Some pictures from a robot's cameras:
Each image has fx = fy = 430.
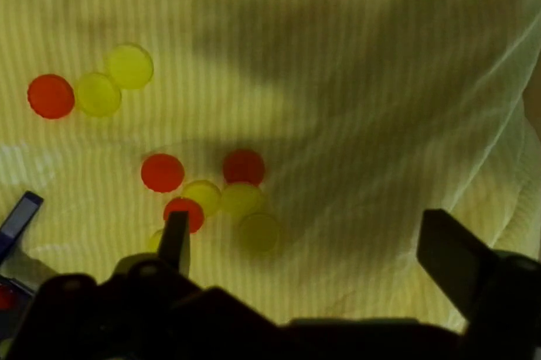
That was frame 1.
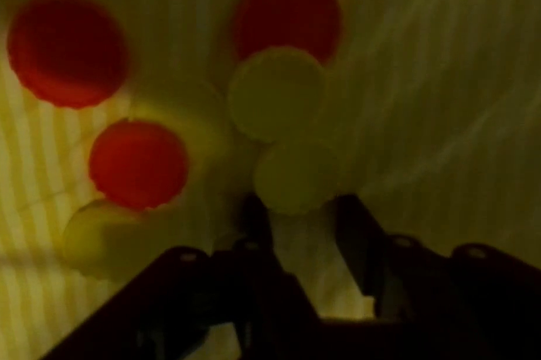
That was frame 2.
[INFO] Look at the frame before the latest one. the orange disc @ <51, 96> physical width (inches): 1.3
